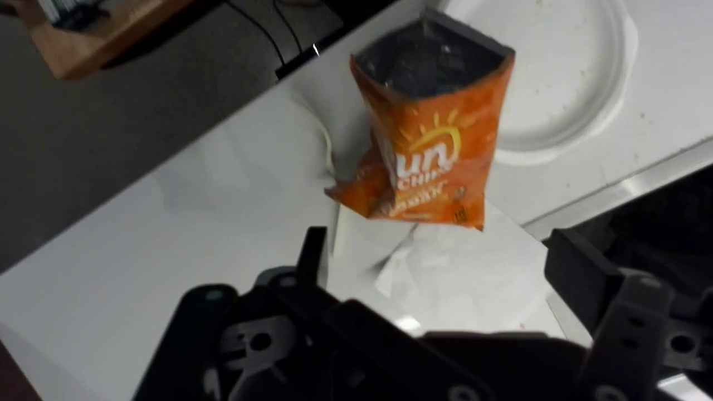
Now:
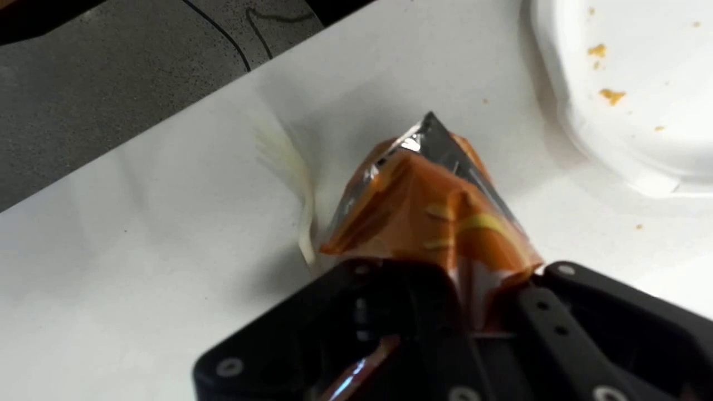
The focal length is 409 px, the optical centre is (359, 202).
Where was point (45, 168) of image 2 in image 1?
[118, 152]
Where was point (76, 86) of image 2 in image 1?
[136, 80]
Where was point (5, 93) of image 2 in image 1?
[80, 91]
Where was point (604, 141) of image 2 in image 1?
hidden
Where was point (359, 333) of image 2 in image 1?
on the gripper
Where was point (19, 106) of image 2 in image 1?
[93, 101]
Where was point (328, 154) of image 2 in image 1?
[335, 117]
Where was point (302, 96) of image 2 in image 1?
[319, 87]
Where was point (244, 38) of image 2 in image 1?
[273, 25]
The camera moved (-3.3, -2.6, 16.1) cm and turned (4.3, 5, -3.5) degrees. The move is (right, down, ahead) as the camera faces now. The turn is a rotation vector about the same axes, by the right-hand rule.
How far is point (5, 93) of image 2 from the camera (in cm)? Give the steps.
In image 1: (80, 91)
Lens distortion: small
With the camera's turn undone = (80, 91) rotated by (-4.3, -5, 3.5) degrees = (38, 99)
Shift in x = 38 - 5 = 33 px
Pixels from centre = 38 - 359 = -321 px
Depth = (focal length · move right - pixels from centre · move ahead) / shift = (409 · (-3.3) - (-321) · 16.1) / 33 = (-1349.7 - (-5168.1)) / 33 = 3818.4 / 33 = 115.7 cm
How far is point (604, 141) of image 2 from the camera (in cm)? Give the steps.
In image 1: hidden, so can't triangulate
Estimated depth ≈ 16.1 cm
